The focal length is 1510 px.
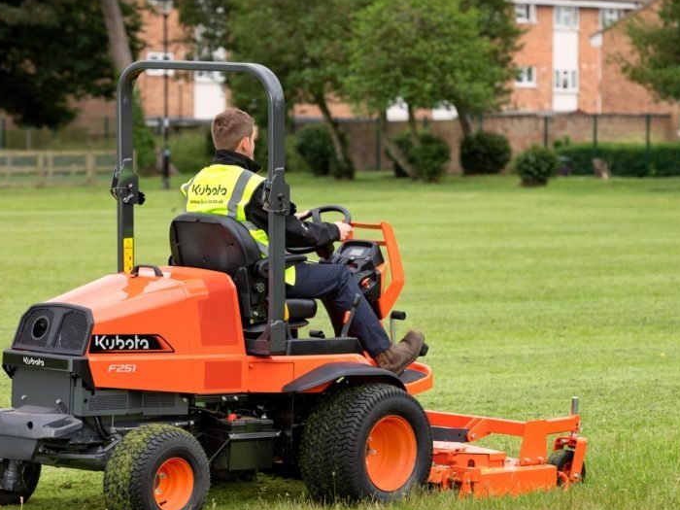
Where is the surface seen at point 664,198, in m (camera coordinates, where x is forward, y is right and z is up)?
(45.44, 9.80, 1.70)

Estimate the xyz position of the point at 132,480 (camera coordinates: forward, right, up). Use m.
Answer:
(7.22, -0.99, -1.08)

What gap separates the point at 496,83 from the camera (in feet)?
226

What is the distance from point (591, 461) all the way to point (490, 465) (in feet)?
3.77

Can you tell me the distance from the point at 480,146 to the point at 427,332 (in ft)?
164

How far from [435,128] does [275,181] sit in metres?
64.4

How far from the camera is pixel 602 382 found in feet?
42.8

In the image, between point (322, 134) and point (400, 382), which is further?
point (322, 134)

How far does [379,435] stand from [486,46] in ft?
174

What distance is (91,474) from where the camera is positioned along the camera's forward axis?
31.0 ft

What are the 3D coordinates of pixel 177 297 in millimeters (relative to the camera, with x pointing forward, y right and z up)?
(7677, -828, -217)

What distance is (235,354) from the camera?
783 centimetres

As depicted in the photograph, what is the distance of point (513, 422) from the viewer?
856cm

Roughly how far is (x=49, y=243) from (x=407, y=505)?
22.0 metres

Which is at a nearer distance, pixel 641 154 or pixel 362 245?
pixel 362 245

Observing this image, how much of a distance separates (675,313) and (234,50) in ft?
189

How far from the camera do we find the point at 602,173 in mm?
64692

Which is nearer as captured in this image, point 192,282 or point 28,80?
point 192,282

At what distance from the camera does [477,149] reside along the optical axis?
2586 inches

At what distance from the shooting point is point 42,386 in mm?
7613

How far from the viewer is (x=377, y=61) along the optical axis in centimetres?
5773

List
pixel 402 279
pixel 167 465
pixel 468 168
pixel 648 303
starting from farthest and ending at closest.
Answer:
1. pixel 468 168
2. pixel 648 303
3. pixel 402 279
4. pixel 167 465

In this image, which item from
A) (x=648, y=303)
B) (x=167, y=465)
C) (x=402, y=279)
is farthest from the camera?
(x=648, y=303)
